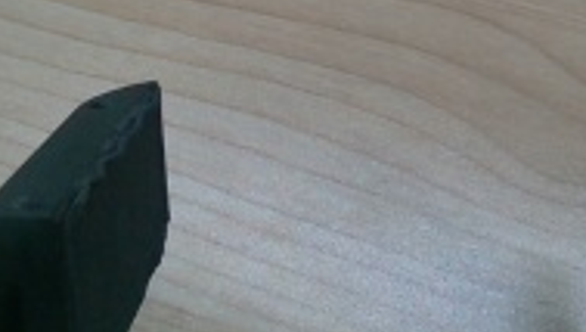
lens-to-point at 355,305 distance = 5 inches
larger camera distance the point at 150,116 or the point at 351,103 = the point at 351,103
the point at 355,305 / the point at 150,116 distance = 2 inches
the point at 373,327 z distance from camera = 5 inches
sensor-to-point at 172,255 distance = 6 inches
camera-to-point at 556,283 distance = 5 inches
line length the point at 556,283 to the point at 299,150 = 2 inches
